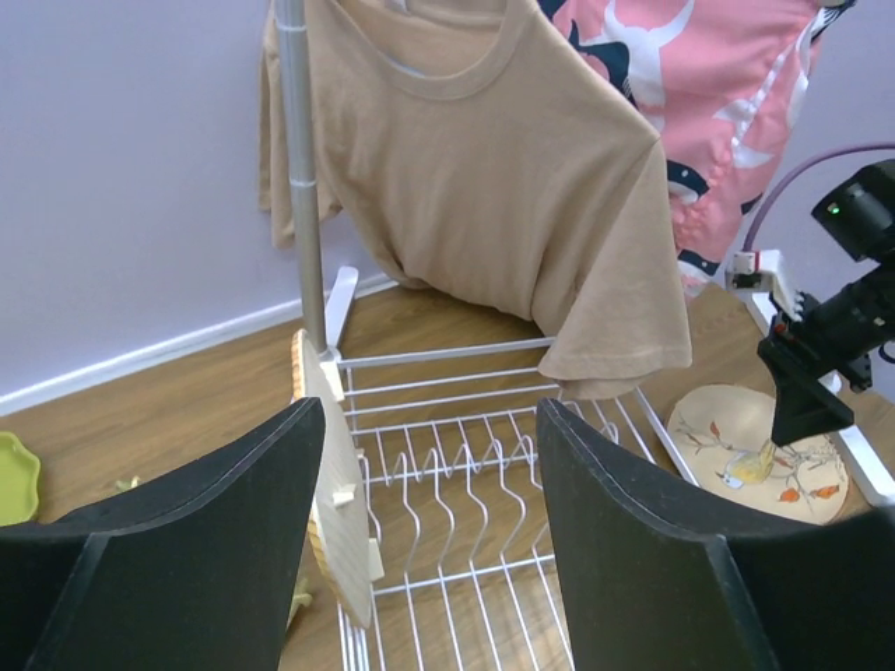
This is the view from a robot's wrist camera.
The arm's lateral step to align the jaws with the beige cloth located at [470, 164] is 1 in right.
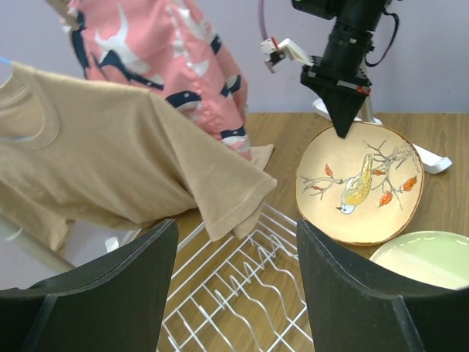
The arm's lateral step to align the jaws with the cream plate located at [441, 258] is 11 in right.
